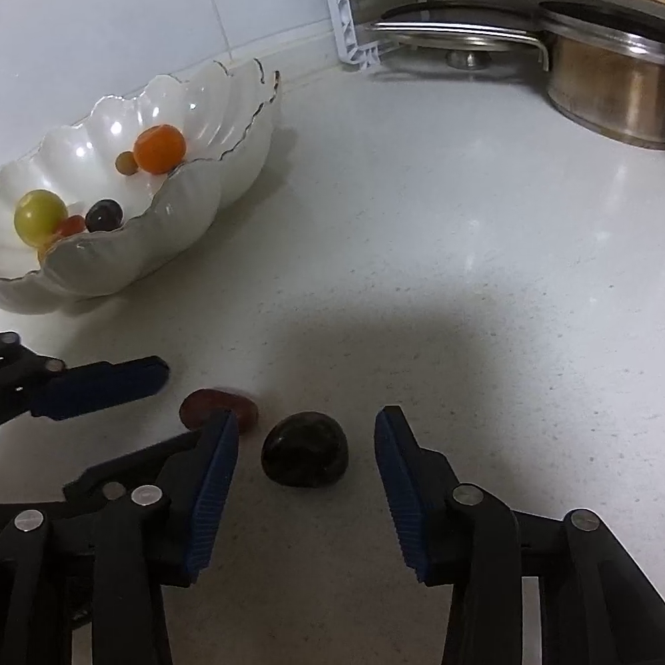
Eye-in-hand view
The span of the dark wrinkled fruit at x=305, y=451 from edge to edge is 0.03 meters.
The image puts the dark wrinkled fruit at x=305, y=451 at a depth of 0.13 meters.
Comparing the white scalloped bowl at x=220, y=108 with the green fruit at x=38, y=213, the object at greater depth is the white scalloped bowl.
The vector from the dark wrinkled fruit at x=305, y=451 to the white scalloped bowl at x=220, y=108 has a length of 0.29 meters.
